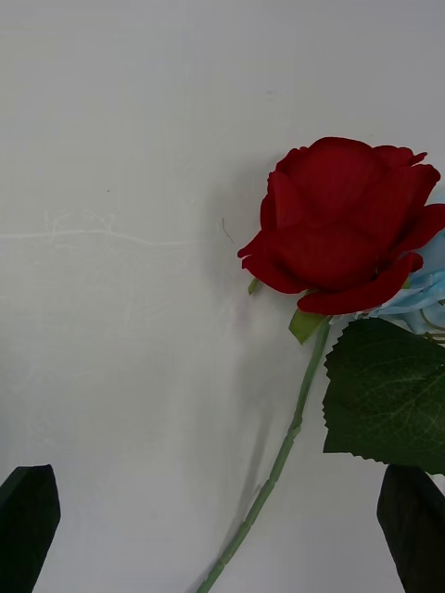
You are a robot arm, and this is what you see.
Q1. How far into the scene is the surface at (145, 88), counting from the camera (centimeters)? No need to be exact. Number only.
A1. 19

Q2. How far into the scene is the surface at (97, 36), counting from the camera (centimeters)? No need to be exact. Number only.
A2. 19

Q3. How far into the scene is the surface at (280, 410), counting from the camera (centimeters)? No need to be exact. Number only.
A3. 22

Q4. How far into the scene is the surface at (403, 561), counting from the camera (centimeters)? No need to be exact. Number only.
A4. 9

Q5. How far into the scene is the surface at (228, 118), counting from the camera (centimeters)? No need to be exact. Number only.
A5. 20

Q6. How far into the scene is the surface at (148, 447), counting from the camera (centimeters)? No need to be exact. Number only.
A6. 21

